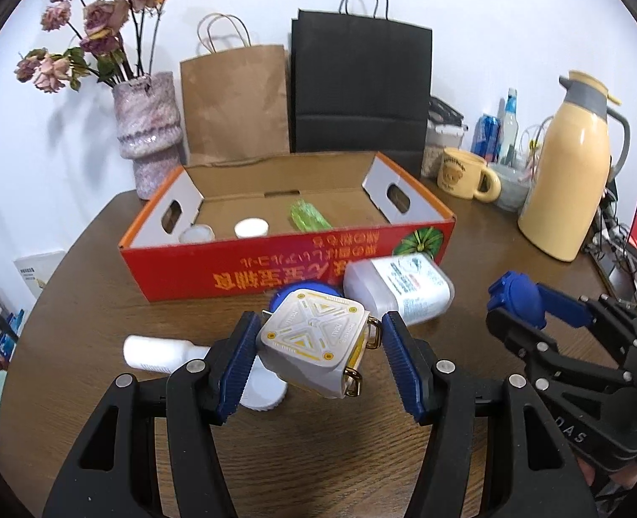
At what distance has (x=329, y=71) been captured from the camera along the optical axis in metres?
0.345

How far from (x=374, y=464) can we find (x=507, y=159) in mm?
751

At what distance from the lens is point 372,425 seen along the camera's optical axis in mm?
151

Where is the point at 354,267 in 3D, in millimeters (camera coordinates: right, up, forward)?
(30, -7, 216)

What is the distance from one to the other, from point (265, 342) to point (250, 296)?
0.146 metres

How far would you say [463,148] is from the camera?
0.589 metres

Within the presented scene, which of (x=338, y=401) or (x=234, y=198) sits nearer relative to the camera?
(x=338, y=401)

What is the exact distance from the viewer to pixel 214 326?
21.6cm

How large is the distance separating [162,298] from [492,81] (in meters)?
0.849

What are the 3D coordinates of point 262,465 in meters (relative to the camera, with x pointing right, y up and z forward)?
(-0.037, -0.135, 0.126)

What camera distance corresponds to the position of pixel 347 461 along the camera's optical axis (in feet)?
0.429

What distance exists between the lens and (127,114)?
0.296m

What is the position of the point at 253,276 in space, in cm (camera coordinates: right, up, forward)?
(-5.8, -1.6, 22.9)

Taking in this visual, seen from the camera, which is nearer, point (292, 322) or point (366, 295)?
point (292, 322)

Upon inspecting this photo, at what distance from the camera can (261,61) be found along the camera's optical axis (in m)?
0.352

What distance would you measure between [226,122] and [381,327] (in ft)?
1.465

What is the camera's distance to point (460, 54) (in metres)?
0.412

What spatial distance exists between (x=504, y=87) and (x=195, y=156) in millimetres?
821

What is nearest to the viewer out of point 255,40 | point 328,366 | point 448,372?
point 448,372

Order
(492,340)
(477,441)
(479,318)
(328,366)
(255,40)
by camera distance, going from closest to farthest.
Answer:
(328,366) < (477,441) < (492,340) < (479,318) < (255,40)

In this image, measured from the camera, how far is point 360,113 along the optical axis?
397mm

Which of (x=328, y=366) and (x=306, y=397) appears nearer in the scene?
(x=328, y=366)

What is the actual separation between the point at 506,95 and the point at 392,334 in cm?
80.8
